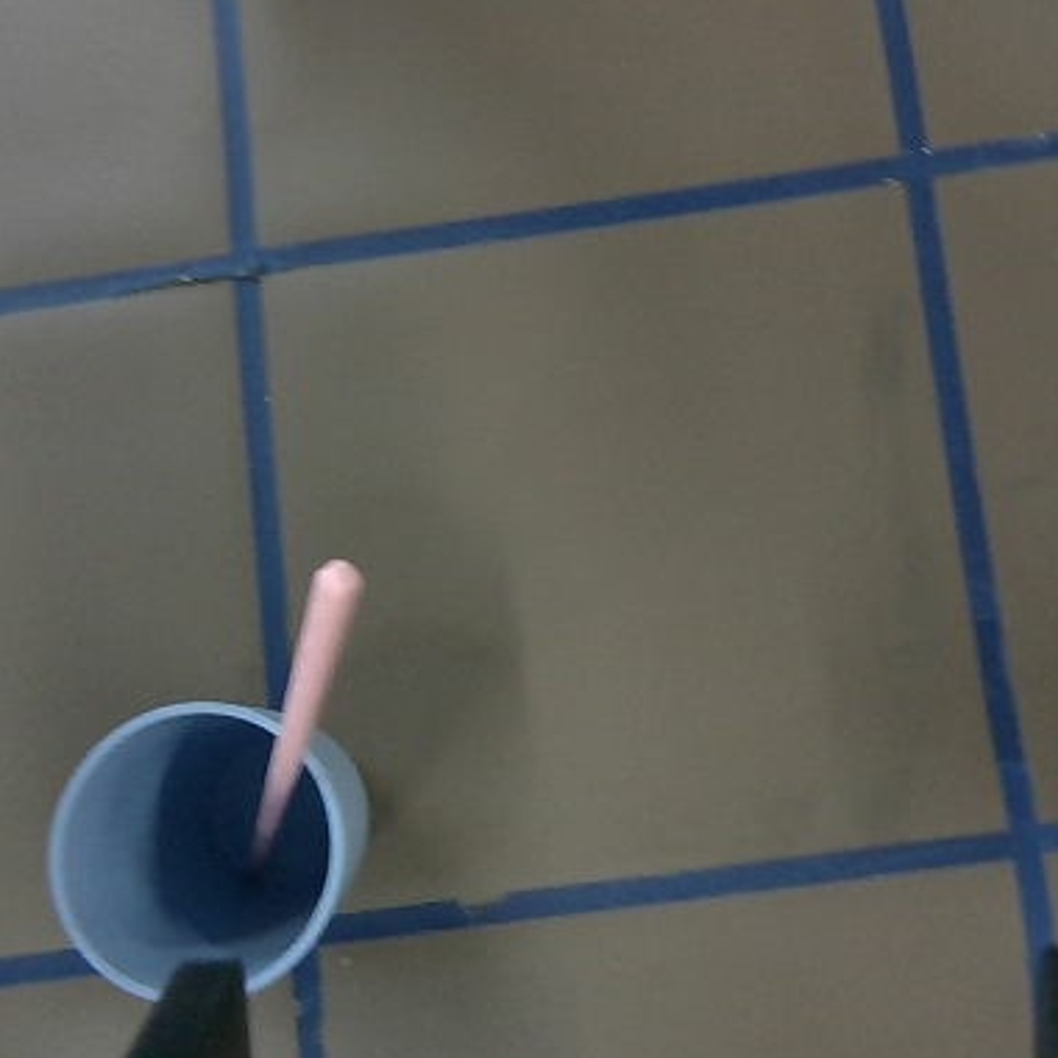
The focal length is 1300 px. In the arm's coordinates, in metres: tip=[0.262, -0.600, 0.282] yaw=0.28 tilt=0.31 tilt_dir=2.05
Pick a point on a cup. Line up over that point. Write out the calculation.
Cup: at (157, 889)
Where the gripper would land: (633, 846)
Error right in the image ~ -0.142 m
Error up in the image ~ -0.007 m
Image right, in the arm's axes = (cos(yaw), sin(yaw)) = (cos(0.28), sin(0.28)) = (0.961, 0.276)
Image up, in the arm's axes = (-sin(yaw), cos(yaw)) = (-0.276, 0.961)
Move = error right * image right + error up * image up = -0.142 * (0.961, 0.276) + (-0.007) * (-0.276, 0.961) = (-0.135, -0.046) m
Target = tip + move = (0.262, -0.600) + (-0.135, -0.046) = (0.127, -0.646) m
Length of the move = sqrt((-0.135)**2 + (-0.046)**2) = 0.143 m
Lined up to begin with (within 0.02 m)? 0.143 >= 0.02, so no
